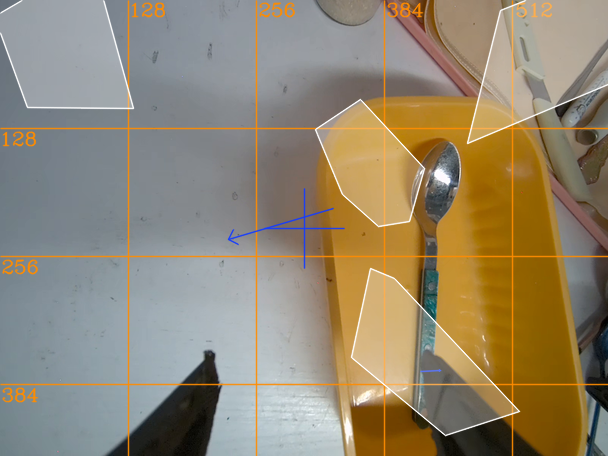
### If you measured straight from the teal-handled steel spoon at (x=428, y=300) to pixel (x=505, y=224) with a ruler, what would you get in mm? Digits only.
82

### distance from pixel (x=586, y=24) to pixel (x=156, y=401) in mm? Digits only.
530

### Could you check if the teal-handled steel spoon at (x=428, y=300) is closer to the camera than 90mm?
No

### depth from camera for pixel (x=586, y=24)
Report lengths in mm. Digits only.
258

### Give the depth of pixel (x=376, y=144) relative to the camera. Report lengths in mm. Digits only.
200

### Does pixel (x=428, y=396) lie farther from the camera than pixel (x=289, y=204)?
No

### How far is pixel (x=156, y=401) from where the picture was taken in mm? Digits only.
185

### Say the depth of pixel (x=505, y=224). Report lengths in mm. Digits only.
191

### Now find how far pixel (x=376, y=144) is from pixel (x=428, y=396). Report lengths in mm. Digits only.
163

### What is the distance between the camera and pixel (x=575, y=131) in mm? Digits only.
243

